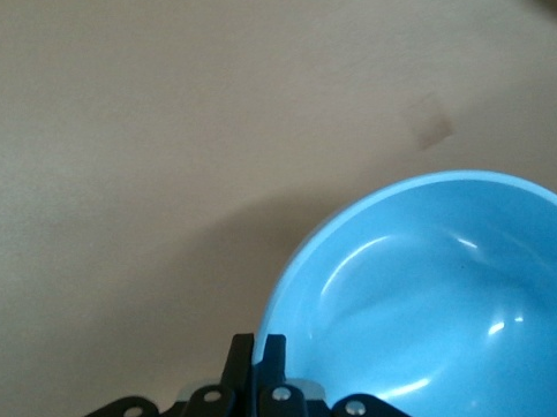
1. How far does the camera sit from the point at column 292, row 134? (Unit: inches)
10.4 inches
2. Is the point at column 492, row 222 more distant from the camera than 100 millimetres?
yes
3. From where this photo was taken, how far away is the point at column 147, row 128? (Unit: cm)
25.7 centimetres
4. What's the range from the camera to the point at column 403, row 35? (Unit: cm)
25.8 centimetres
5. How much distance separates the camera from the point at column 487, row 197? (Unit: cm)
14.7 centimetres
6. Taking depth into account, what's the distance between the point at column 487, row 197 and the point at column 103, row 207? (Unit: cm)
20.8 centimetres
